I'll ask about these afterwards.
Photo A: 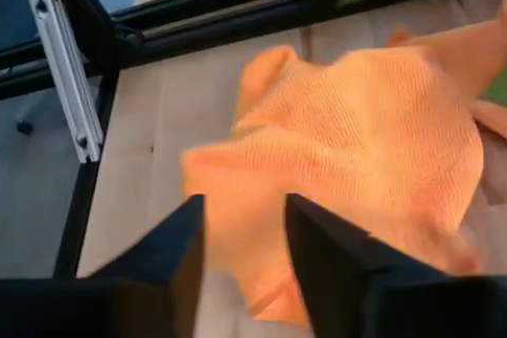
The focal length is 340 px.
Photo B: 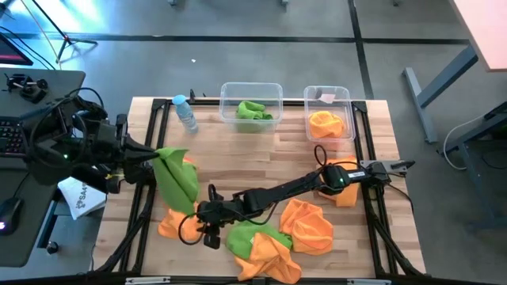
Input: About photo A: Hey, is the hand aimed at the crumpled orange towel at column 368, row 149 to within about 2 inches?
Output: No.
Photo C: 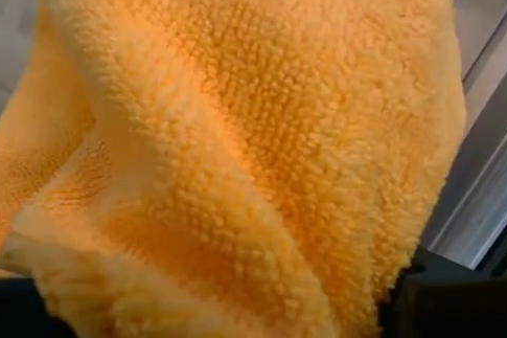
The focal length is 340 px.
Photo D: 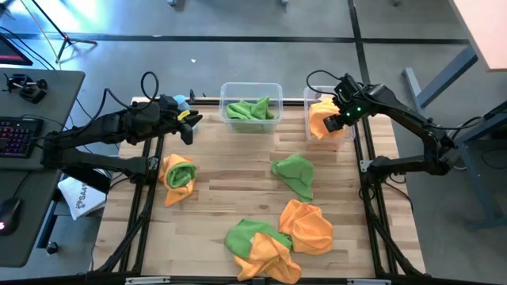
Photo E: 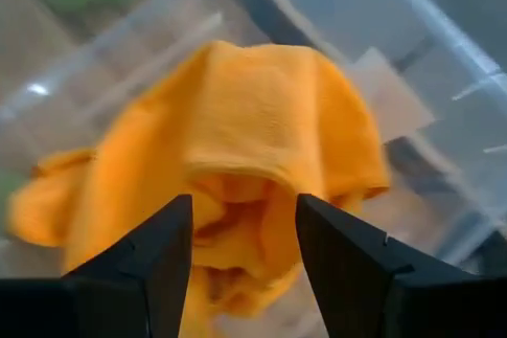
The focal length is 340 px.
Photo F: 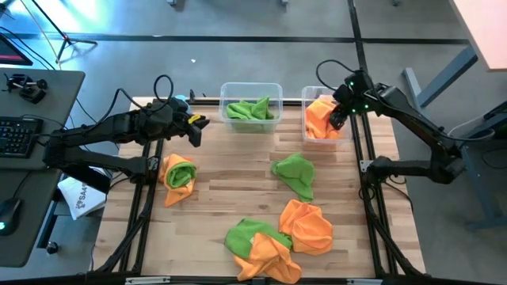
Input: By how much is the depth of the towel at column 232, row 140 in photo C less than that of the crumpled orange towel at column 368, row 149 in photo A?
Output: 4.8 inches.
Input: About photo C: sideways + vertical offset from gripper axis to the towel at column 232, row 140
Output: Left: 0.3 inches and up: 1.4 inches.
